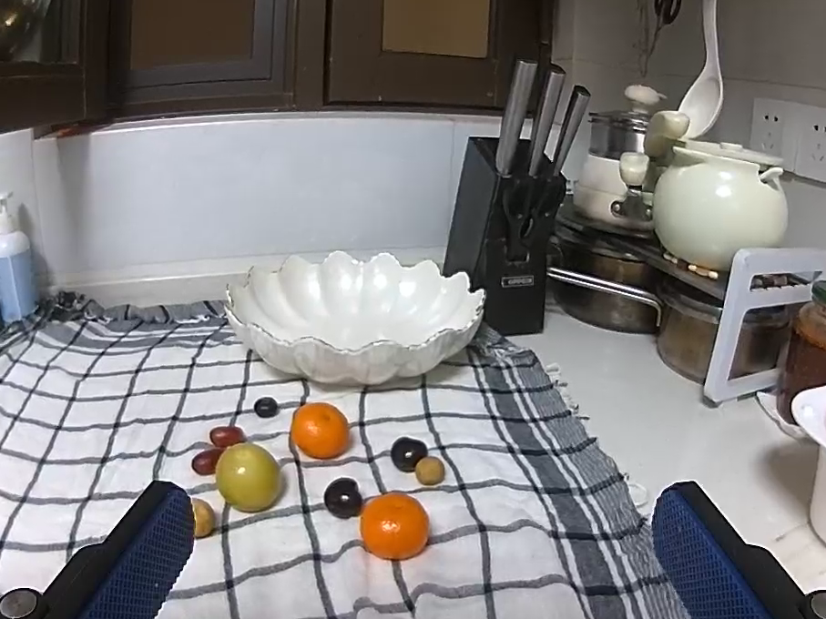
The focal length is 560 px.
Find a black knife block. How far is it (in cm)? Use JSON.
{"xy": [508, 268], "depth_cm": 66.2}
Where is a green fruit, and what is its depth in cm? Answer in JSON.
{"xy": [250, 485], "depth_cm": 36.3}
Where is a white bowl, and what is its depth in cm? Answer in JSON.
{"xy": [336, 320], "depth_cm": 68.7}
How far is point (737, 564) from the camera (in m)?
0.08
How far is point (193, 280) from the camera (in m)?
0.72
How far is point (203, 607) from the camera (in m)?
0.29
